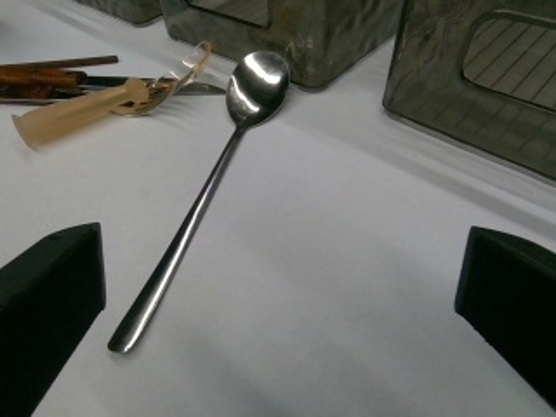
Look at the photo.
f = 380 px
<question>what is distance of the shiny metal spoon at [209, 190] to the camera
(in millimetres) Answer in a sentence.</question>
<answer>The camera sees the shiny metal spoon at [209, 190] at a depth of 184 mm.</answer>
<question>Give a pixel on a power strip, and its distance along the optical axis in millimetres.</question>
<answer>No power strip in view, so I can't say.</answer>
<question>What's the spatial distance between point [16, 308] and point [266, 124] in millimetres? Answer in a sentence.</question>
<answer>The 3D distance between point [16, 308] and point [266, 124] comes to 174 mm.</answer>
<question>Find the distance between point [367, 73] and the camera. (in millimetres) Answer in a sentence.</question>
<answer>The range from the camera to point [367, 73] is 242 mm.</answer>
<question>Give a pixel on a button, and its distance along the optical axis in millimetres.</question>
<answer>No button in view, so I can't say.</answer>
